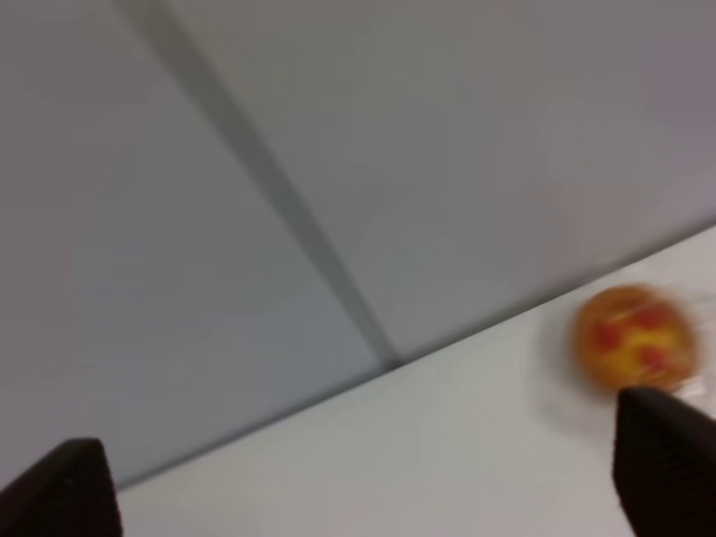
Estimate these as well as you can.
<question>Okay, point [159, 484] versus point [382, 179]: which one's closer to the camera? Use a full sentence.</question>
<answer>Measured from the camera, the closer of point [159, 484] and point [382, 179] is point [382, 179].</answer>
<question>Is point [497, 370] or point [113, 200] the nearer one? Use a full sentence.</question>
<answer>In the comparison between point [497, 370] and point [113, 200], the closer to the camera is point [113, 200].</answer>
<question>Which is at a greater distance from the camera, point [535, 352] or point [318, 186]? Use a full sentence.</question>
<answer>Checking point [535, 352] against point [318, 186], the farther from the camera turns out to be point [535, 352].</answer>
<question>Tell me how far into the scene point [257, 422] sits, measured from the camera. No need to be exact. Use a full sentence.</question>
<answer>Point [257, 422] lies at roughly 18 in from the camera.</answer>
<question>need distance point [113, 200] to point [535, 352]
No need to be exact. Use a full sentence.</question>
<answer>From point [113, 200] to point [535, 352] it is 11 in.</answer>
